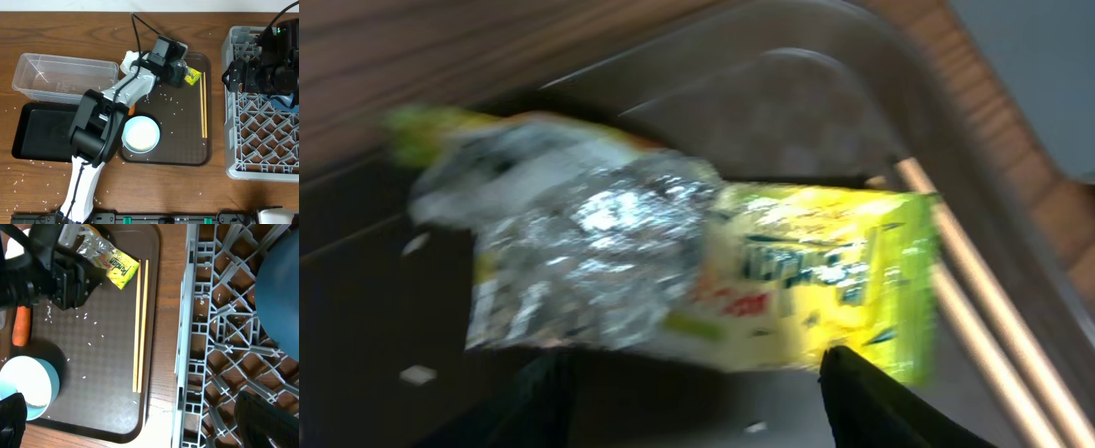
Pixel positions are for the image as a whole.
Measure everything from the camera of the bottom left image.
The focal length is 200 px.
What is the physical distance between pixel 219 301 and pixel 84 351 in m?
0.260

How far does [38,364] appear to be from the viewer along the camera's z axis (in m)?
0.354

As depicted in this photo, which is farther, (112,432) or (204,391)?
(112,432)

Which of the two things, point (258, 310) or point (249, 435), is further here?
point (258, 310)

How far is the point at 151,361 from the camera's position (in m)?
0.367

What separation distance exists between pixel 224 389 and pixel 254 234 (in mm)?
248

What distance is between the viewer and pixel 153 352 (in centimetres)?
36.7

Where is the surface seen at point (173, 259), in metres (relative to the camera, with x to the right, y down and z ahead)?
(0.042, -0.135, 0.362)

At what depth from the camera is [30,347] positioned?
0.403m

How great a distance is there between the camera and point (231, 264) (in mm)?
329

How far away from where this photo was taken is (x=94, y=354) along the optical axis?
38.2 cm

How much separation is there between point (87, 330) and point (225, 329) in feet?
0.812

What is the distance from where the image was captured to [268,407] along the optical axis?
0.264 feet

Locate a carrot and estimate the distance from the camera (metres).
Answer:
(22, 325), 0.382 metres

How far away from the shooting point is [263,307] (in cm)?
26.5

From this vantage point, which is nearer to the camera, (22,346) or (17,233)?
(17,233)

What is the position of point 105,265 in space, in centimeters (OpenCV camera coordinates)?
(-8.2, -13.0, 36.5)

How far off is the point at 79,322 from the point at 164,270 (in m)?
0.187
